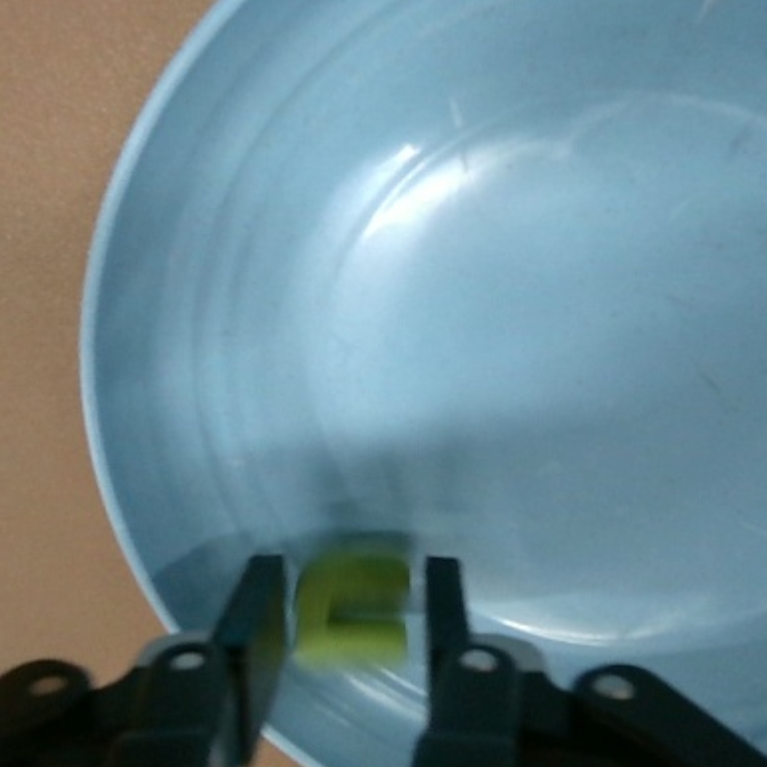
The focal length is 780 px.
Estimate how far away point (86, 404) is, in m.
0.143
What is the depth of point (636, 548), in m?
0.164
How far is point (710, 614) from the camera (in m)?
0.166
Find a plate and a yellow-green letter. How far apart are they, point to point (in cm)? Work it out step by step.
Plate: pixel (614, 248), depth ≈ 14.4 cm
Yellow-green letter: pixel (352, 602), depth ≈ 15.1 cm
Gap across the image ≈ 8.4 cm
Depth gap = 15.1 − 14.4 = 0.7 cm
Straight-line distance = √(gap across the image² + depth gap²) = √(8.4² + 0.7²) = 8.4 cm
